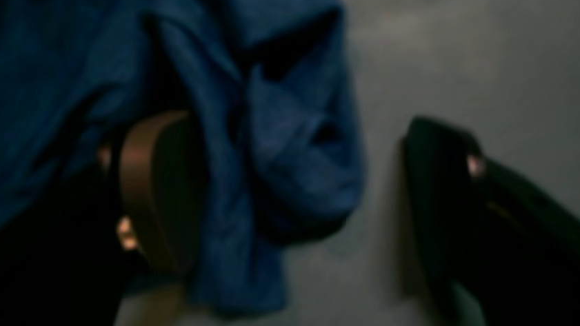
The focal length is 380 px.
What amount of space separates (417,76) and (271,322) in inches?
3.82

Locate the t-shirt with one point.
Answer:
(246, 85)

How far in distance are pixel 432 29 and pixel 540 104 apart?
0.122ft

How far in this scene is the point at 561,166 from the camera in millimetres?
98

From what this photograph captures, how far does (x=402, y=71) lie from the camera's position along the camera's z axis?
11.6 cm

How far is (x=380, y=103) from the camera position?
0.119m

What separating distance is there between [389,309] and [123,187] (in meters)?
0.086

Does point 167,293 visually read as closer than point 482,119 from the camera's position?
No

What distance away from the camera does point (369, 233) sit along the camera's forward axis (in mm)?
120

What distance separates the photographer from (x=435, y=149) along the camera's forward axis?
85 millimetres

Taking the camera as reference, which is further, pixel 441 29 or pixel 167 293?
pixel 167 293

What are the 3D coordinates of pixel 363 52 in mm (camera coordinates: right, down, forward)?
(24, -36, 122)

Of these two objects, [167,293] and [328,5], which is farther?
[167,293]

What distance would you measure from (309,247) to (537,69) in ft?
0.282

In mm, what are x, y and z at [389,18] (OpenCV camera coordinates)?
(32, -46, 118)

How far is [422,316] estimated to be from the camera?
0.113 meters

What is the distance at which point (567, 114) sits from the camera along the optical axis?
9.8cm

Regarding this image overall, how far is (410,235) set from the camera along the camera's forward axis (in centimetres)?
11.5
